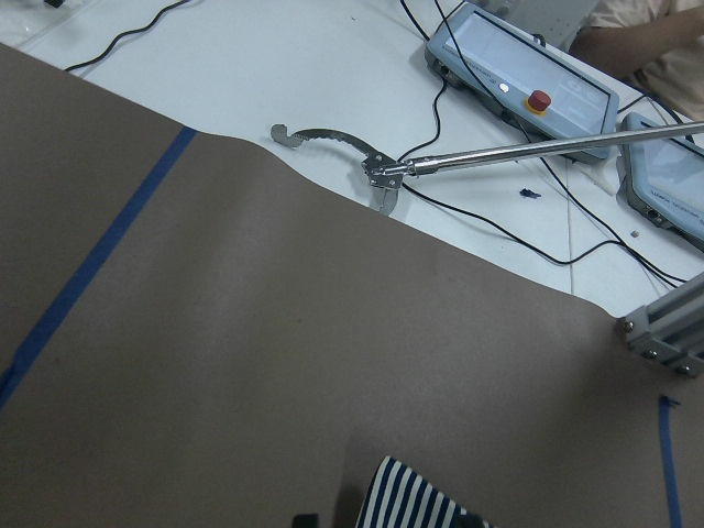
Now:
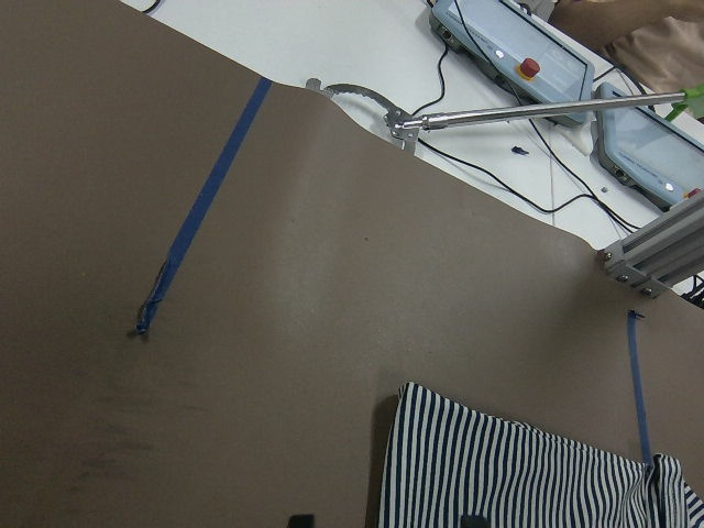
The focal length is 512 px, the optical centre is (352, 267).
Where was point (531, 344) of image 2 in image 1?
[522, 455]
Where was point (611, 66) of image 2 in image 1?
[640, 95]
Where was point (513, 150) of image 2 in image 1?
[521, 193]
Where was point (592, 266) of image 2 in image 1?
[609, 339]
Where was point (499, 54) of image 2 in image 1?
[504, 88]
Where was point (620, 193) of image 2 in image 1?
[655, 236]
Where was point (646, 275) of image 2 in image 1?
[680, 351]
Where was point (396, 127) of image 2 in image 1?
[375, 174]
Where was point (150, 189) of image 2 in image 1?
[5, 274]
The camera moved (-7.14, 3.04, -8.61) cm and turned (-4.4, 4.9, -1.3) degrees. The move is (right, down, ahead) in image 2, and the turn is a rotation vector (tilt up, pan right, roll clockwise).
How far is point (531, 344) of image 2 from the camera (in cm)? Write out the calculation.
In image 1: (522, 455)
Lens distortion: small
Without the rotation = (522, 455) rotated by (4.4, -4.9, 1.3) degrees = (467, 411)
Disparity in y = 411 - 344 = 67 px
Pixels from centre = 411 - 267 = 144 px
Depth = (focal length × move down - pixels from centre × move ahead) / disparity = (512 × 3.04 - 144 × (-8.61)) / 67 = (1556.48 - (-1239.84)) / 67 = 2796.32 / 67 = 41.7 cm
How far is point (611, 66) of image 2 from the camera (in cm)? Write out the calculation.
In image 1: (640, 95)
Lens distortion: small
Without the rotation = (640, 95) rotated by (4.4, -4.9, 1.3) degrees = (596, 65)
Disparity in x = 596 - 611 = -15 px
Pixels from centre = 596 - 352 = 244 px
Depth = (focal length × move right - pixels from centre × move ahead) / disparity = (512 × (-7.14) - 244 × (-8.61)) / (-15) = (-3655.68 - (-2100.84)) / (-15) = -1554.84 / (-15) = 103.7 cm
